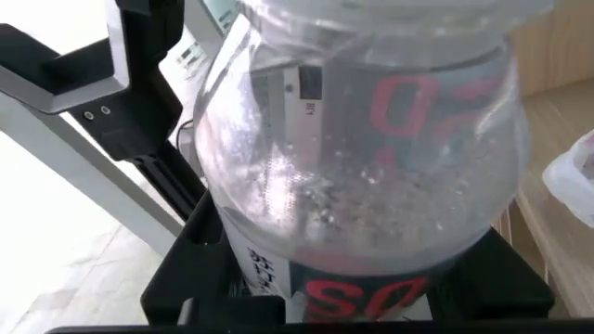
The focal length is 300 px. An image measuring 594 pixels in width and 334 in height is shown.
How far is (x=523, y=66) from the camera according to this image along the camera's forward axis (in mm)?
683

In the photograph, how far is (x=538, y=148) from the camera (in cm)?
60.0
